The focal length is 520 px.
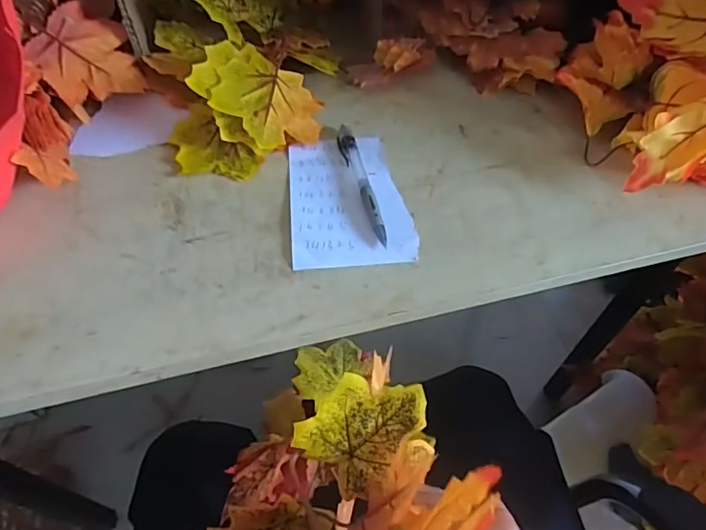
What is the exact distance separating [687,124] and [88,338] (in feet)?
1.491

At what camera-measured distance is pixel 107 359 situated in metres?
0.337

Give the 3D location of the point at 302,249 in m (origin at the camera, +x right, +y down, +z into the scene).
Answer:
(-0.037, -0.011, 0.388)

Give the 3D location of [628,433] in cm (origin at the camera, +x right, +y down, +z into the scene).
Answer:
(43.9, 26.9, 79.0)

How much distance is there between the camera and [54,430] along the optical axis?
3.511 feet

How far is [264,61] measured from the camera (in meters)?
0.446

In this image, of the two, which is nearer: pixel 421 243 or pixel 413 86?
pixel 421 243

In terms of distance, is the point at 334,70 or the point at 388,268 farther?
the point at 334,70

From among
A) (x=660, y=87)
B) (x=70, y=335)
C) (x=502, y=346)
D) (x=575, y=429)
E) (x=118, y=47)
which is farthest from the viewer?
(x=502, y=346)

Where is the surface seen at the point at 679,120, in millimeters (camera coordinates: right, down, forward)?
(251, -111, 378)

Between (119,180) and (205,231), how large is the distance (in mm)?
91

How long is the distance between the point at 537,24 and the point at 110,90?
1.361 feet

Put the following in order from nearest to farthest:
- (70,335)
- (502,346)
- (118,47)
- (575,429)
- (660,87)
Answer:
1. (70,335)
2. (660,87)
3. (118,47)
4. (575,429)
5. (502,346)

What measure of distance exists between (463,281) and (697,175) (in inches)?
9.48

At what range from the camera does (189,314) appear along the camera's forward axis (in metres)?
0.360

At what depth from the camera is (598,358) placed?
3.225ft

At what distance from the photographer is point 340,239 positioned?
39.6 cm

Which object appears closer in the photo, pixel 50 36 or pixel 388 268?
pixel 388 268

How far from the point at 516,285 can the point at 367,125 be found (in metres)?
0.205

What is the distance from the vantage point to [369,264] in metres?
0.382

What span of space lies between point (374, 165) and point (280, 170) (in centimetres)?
7.9

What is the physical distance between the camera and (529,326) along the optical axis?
1121 mm

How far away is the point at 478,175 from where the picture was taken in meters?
0.439
